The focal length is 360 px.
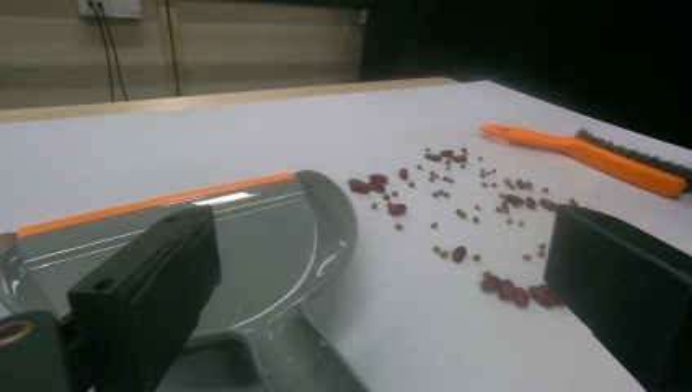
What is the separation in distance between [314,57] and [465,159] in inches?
56.33

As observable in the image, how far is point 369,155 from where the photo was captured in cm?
35.2

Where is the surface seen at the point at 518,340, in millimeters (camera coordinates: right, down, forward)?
(92, 77, 189)

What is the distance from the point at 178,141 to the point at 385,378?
27.5cm

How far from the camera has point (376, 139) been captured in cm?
38.7

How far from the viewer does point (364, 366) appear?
0.165 meters

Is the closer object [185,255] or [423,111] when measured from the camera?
[185,255]

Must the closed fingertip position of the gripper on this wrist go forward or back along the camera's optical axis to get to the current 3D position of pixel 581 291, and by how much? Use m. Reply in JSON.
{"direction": "back", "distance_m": 0.036}

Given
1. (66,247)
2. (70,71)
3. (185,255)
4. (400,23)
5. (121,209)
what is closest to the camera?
(185,255)

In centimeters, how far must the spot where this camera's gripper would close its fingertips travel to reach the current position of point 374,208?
16.3

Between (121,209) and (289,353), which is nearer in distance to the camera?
(289,353)

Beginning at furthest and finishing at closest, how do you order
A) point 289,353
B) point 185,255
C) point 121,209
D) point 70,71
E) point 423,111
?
point 70,71 > point 423,111 > point 121,209 > point 289,353 > point 185,255

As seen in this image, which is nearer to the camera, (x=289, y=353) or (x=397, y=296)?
(x=289, y=353)

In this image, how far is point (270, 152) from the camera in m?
0.332

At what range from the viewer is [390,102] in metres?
0.503

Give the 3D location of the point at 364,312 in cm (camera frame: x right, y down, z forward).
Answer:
(1.0, 6.3, 19.2)

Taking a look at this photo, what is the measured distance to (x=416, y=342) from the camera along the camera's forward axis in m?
0.180

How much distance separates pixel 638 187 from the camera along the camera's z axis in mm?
369

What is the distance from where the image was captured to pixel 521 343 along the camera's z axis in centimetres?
18.7

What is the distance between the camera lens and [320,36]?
5.262 ft

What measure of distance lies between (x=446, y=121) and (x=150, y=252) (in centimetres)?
44.8

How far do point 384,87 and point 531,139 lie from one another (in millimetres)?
290

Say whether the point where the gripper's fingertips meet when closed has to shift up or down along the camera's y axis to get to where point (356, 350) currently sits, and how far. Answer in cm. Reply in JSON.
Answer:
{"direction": "down", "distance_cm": 6.7}

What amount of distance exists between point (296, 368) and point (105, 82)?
1.390m

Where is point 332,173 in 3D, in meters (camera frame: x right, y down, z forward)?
(-0.013, -0.020, 0.314)

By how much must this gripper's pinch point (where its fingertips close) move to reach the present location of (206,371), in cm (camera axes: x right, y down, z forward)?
(-6.8, 6.6, 3.4)

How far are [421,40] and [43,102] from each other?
129.7 centimetres
